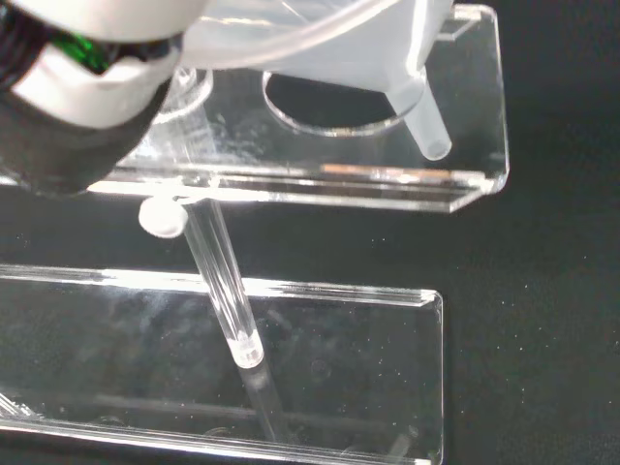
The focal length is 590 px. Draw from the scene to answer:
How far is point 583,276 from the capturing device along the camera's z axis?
0.330 metres

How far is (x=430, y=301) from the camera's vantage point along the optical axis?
326 mm

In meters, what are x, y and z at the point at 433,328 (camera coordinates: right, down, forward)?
(0.064, 0.051, 0.315)

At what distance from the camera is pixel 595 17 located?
0.484m

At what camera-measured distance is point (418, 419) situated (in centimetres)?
28.5

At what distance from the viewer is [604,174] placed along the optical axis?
37.6 cm

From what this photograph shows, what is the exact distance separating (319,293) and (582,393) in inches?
5.58

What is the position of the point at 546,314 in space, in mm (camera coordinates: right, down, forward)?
(125, 43, 318)

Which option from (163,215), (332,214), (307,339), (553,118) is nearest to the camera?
(163,215)

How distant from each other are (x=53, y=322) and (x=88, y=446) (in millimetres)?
79

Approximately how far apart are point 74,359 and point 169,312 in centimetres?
5.4

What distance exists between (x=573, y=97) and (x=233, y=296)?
0.302 meters

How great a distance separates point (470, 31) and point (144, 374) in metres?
0.232

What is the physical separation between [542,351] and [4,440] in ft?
0.903

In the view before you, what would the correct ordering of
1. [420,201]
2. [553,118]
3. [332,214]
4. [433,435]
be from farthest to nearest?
[553,118]
[332,214]
[433,435]
[420,201]

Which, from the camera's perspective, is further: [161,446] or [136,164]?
[161,446]

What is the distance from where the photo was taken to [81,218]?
1.278 feet

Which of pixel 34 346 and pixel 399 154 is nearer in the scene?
pixel 399 154

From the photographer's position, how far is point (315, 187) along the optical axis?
148 mm

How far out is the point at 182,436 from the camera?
0.290 m

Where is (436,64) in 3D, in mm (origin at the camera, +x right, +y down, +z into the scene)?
(35, -48, 170)

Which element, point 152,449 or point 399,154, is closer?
point 399,154

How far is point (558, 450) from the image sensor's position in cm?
27.3
